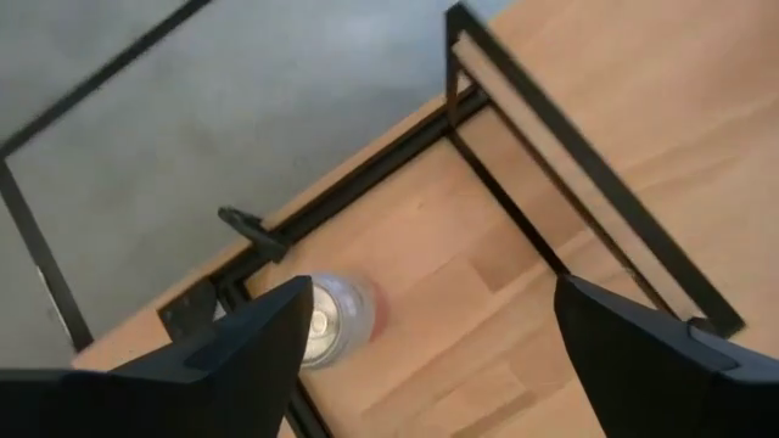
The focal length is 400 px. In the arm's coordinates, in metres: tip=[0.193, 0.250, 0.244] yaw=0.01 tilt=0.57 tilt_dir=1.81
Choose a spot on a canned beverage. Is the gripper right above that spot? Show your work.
Canned beverage: pixel (345, 303)
Spot straight below the gripper: (445, 301)
Offset right in the image ≈ -0.063 m
Offset up in the image ≈ -0.002 m
Image right, in the arm's axes = (cos(yaw), sin(yaw)) = (cos(0.01), sin(0.01)) = (1.000, 0.010)
Image up, in the arm's axes = (-sin(yaw), cos(yaw)) = (-0.010, 1.000)
Move = offset right × image right + offset up × image up = -0.063 × (1.000, 0.010) + (-0.002) × (-0.010, 1.000) = (-0.063, -0.003) m
New position = tip + move = (0.193, 0.250) + (-0.063, -0.003) = (0.130, 0.247) m
Distance to move = √((-0.063)² + (-0.003)²) = 0.063 m
Lined up (within 0.02 m)? 0.063 ≥ 0.02, so no
